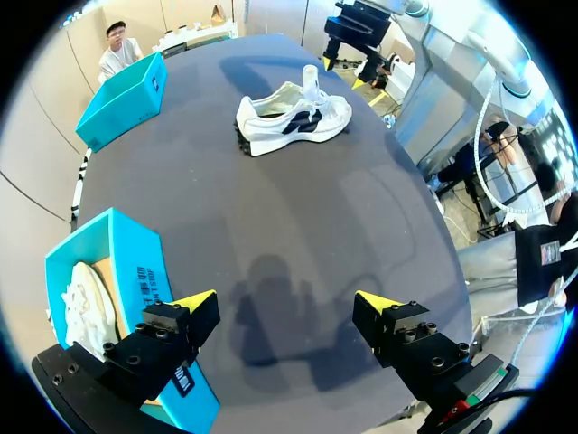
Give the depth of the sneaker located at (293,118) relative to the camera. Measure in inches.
13.3

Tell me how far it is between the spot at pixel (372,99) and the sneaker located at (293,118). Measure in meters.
2.088

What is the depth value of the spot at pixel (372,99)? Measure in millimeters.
1729

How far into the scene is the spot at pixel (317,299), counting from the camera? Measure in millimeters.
307

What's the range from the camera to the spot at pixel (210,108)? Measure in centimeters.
44.0

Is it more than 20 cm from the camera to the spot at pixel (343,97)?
Yes.

